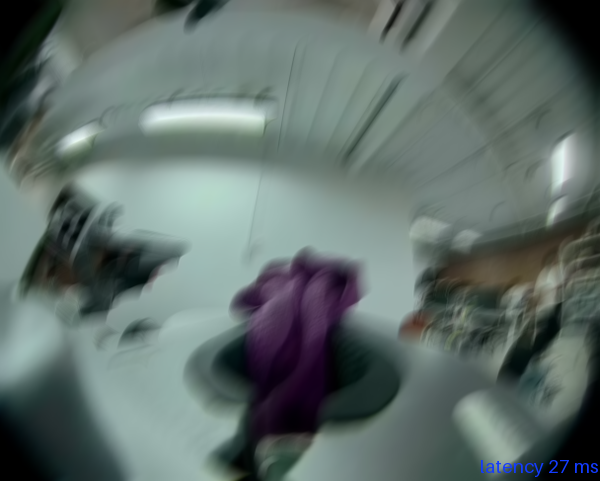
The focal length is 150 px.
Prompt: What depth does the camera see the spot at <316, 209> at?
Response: 4.5 ft.

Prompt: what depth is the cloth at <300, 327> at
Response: 0.3 ft.

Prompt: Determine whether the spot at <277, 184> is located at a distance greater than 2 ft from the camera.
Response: Yes.

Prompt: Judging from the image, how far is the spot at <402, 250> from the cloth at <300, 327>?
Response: 6.1 ft.

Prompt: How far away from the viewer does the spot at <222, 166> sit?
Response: 4.1 ft.

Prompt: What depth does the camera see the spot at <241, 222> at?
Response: 3.9 ft.

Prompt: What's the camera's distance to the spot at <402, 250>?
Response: 5.0 ft.

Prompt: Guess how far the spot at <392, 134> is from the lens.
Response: 4.0 ft.

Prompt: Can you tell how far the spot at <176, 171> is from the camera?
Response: 3.7 ft.

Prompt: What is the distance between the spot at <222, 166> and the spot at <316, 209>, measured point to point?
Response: 3.3 ft.

